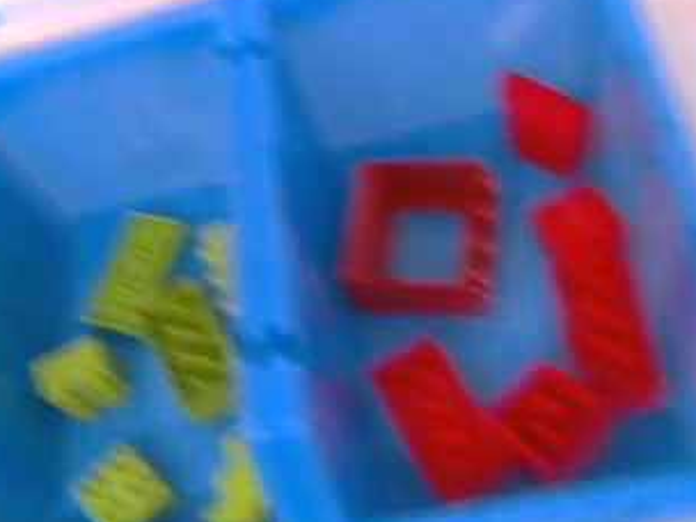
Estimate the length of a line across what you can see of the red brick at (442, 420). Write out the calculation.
Actual size ~ 3.3 cm
Edges: (405, 441), (476, 403)
Size in pixels = sqrt((476 - 405)**2 + (441 - 403)**2) = 81 px
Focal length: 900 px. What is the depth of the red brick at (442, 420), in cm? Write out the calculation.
Distance from the camera = focal length * actual size / size in pixels = 900 * 3.3 / 81 = 36.7 cm
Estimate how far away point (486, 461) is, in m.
0.350
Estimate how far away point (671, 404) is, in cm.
35.7
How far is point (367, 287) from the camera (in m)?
0.402
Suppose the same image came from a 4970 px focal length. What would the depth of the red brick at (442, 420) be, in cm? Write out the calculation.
Distance from the camera = focal length * actual size / size in pixels = 4970 * 3.3 / 81 = 202.5 cm
